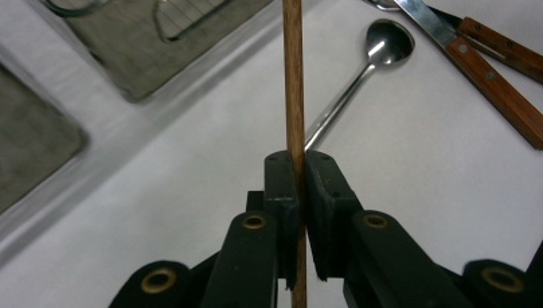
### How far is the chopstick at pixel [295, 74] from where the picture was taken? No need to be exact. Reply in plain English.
The estimated depth of the chopstick at pixel [295, 74] from the camera is 4 inches.

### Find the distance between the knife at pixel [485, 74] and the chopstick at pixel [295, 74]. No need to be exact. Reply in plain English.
The Euclidean distance from the knife at pixel [485, 74] to the chopstick at pixel [295, 74] measures 7 inches.

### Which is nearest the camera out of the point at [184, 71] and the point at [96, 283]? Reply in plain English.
When the point at [184, 71] and the point at [96, 283] are compared by distance to the camera, the closer is the point at [96, 283].

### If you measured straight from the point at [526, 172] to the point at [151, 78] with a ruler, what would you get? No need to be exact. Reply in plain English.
The vector from the point at [526, 172] to the point at [151, 78] has a length of 10 inches.

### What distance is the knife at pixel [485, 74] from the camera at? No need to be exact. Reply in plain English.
Relative to the camera, the knife at pixel [485, 74] sits at a depth of 8 inches.

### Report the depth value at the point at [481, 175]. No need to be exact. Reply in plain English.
The point at [481, 175] is at a depth of 8 inches.

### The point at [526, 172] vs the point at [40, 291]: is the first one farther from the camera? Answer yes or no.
Yes

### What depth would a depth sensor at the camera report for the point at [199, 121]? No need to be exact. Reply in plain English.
Along the camera's viewing axis, the point at [199, 121] is 7 inches out.

